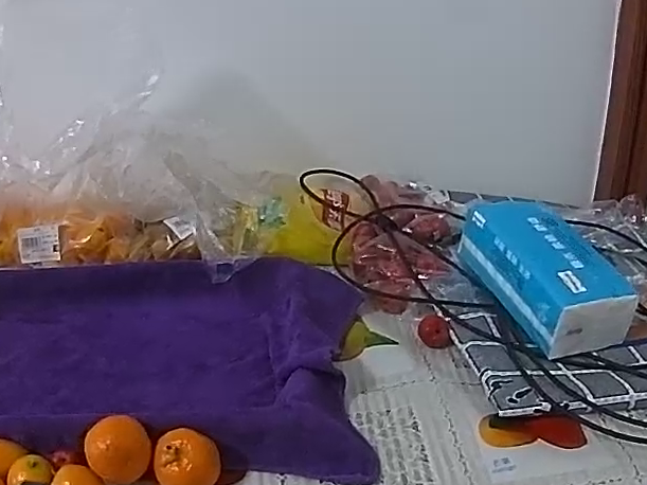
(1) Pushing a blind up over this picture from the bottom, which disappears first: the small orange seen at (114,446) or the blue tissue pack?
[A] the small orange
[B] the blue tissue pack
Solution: [A]
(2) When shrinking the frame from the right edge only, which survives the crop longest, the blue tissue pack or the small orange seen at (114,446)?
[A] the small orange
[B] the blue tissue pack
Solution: [A]
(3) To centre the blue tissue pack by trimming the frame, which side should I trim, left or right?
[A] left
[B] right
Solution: [A]
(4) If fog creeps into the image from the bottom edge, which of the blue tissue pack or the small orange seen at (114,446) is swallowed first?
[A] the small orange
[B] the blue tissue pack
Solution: [A]
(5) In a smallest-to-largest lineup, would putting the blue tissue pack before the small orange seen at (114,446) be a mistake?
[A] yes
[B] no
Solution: [A]
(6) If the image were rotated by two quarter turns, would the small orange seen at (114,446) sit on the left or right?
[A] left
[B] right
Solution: [B]
